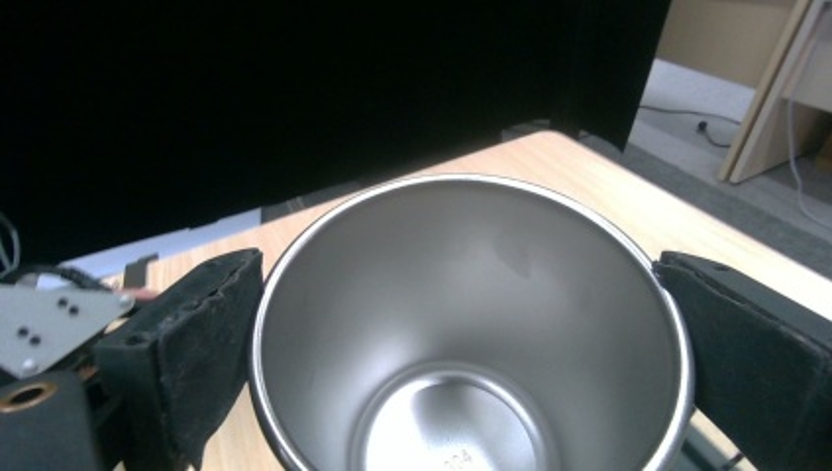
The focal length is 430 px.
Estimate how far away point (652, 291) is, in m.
0.087
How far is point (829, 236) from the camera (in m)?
1.290
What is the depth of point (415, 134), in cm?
121.5
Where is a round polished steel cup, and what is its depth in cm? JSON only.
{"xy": [469, 338], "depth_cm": 12.1}
